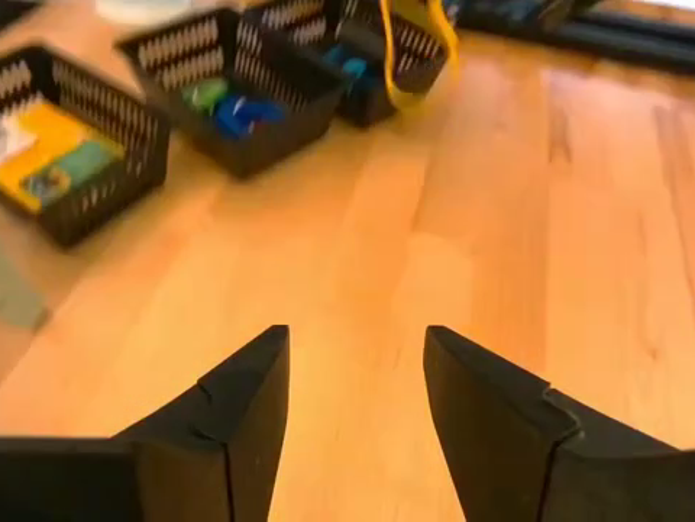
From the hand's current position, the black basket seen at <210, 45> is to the left.
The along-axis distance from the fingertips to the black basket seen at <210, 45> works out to 0.35 m.
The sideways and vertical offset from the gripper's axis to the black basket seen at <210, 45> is 0.10 m to the left and 0.10 m up.
